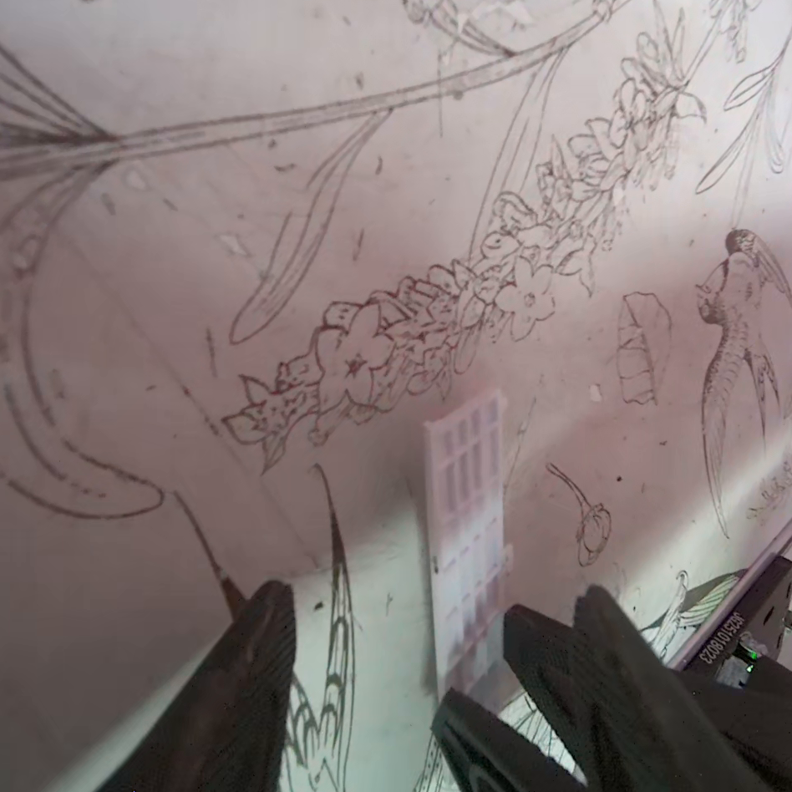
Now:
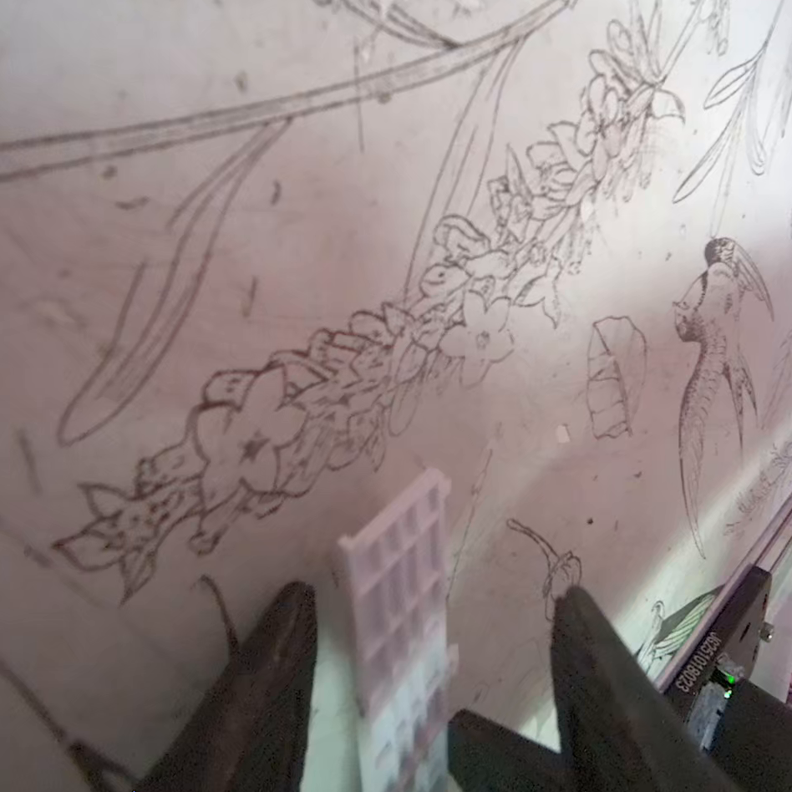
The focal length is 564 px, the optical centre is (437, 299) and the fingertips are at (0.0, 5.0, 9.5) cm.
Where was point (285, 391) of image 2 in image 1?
[379, 323]
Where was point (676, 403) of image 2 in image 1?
[699, 380]
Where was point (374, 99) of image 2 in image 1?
[451, 95]
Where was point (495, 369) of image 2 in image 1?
[539, 327]
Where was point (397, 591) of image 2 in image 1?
[464, 479]
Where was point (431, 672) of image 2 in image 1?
[491, 560]
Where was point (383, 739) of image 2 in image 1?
[451, 601]
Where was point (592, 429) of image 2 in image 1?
[622, 392]
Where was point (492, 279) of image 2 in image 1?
[538, 248]
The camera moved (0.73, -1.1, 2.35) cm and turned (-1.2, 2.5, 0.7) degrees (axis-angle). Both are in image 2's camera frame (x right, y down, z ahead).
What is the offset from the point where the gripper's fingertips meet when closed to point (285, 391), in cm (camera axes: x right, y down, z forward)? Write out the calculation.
Match in image 1: (379, 323)
Lens distortion: small
Without the rotation = (379, 323) rotated by (1.2, -2.5, -0.7) degrees = (354, 312)
Disparity in y = 312 - 391 = -79 px
Pixels from centre = 312 - 299 = 13 px
Depth = (focal length × move down - pixels from centre × move ahead) / disparity = (564 × (-1.1) - 13 × 2.35) / (-79) = (-620.4 - 30.55) / (-79) = -650.95 / (-79) = 8.2 cm
Right of the camera = (x - centre x) × depth / focal length = (285 - 437) × 8.2 / 564 = -2.2 cm
Down from the camera = (y - centre y) × depth / focal length = (391 - 299) × 8.2 / 564 = 1.3 cm
From the fingertips = (right, down, depth) - fingertips = (-2.2, 1.3, 8.2) - (0.0, 5.0, 9.5) = (-2.2, -3.7, -1.3) cm
Between the fingers? no
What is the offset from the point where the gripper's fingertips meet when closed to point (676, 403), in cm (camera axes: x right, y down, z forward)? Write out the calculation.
Match in image 1: (699, 380)
Lens distortion: small
Without the rotation = (699, 380) rotated by (1.2, -2.5, -0.7) degrees = (670, 364)
Disparity in y = 364 - 403 = -39 px
Pixels from centre = 364 - 299 = 65 px
Depth = (focal length × move down - pixels from centre × move ahead) / disparity = (564 × (-1.1) - 65 × 2.35) / (-39) = (-620.4 - 152.75) / (-39) = -773.15 / (-39) = 19.8 cm
Right of the camera ≈ 8.4 cm
Down from the camera ≈ 3.4 cm
From the fingertips = (right, down, depth) - fingertips = (8.4, 3.4, 19.8) - (0.0, 5.0, 9.5) = (8.4, -1.6, 10.3) cm
Between the fingers? no
